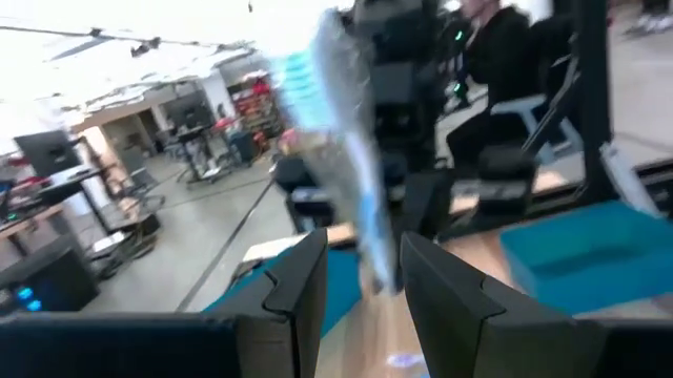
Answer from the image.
excess range of point (424, 192) relative to point (430, 329) (feet): 0.5
excess range of point (24, 99) relative to point (611, 251) (feet): 11.4
excess range of point (111, 188) relative to point (26, 151) (feet): 5.4
depth at point (168, 85) (feet): 17.7
distance point (24, 99) to point (430, 329) (feet): 18.1
line length point (111, 188) to point (611, 251) (feet): 18.6
